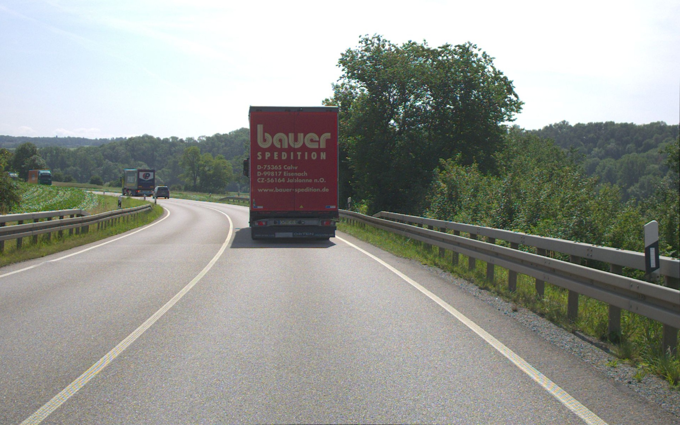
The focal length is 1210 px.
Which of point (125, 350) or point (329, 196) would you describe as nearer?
point (125, 350)

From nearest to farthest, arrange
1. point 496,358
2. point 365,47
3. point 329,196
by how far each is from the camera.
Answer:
point 496,358, point 329,196, point 365,47

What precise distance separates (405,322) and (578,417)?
5.65m

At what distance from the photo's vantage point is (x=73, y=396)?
8.71 metres

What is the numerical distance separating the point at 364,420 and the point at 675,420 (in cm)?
203

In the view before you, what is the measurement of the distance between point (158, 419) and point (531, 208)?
30.2m

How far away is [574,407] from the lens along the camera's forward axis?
8.28 metres

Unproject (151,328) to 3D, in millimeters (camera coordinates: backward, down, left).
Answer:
(-12847, 1265, 1975)

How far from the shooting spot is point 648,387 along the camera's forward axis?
9.25m

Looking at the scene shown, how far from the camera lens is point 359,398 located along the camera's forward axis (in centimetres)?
871

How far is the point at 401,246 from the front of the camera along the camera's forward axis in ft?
98.1

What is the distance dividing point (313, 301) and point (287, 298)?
652 millimetres

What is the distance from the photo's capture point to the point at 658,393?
8.97 meters

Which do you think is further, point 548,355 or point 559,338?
point 559,338

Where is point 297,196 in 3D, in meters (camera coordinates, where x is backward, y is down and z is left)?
(-34.02, -0.33, 1.12)

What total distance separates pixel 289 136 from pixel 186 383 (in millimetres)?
24865

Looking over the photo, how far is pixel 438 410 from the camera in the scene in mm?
8320

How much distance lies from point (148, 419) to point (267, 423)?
81cm

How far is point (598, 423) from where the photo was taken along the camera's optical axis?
7.74 meters

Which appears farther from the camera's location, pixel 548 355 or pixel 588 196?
pixel 588 196

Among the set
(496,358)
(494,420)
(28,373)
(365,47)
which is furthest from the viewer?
(365,47)

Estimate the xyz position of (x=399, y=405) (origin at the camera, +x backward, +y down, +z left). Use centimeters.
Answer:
(-835, 135, -42)

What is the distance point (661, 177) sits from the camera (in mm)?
41048
